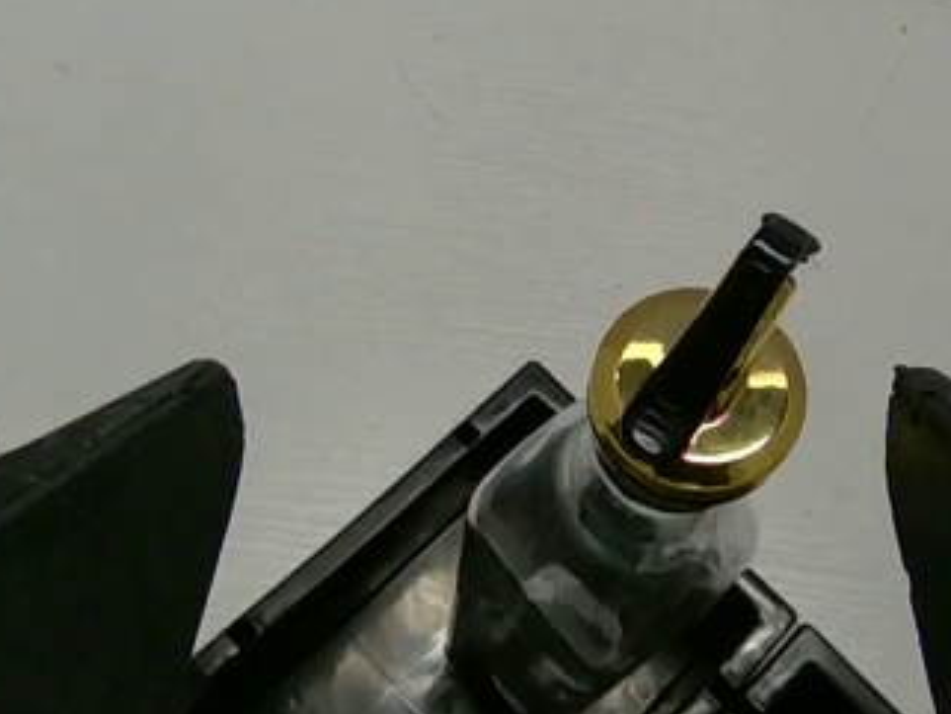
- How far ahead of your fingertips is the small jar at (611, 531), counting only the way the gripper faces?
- 17 millimetres.
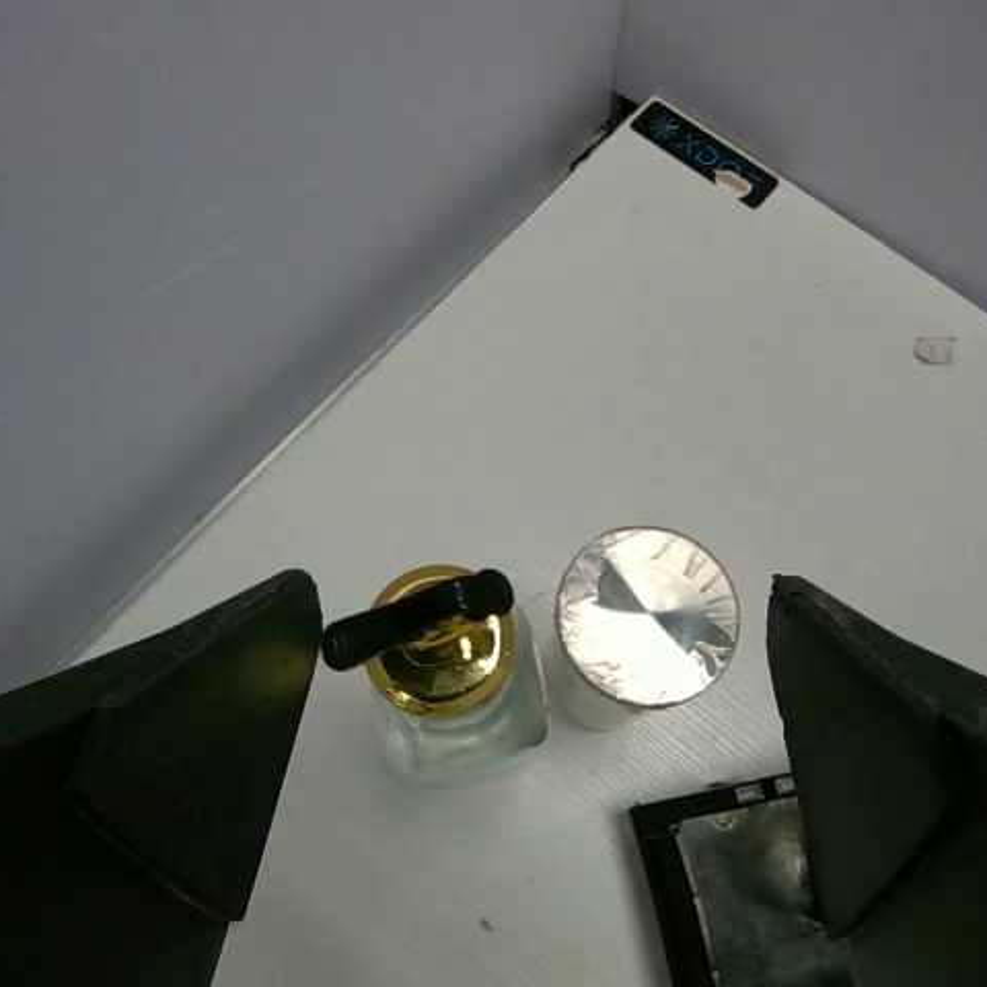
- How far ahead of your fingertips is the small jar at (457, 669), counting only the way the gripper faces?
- 10 millimetres.
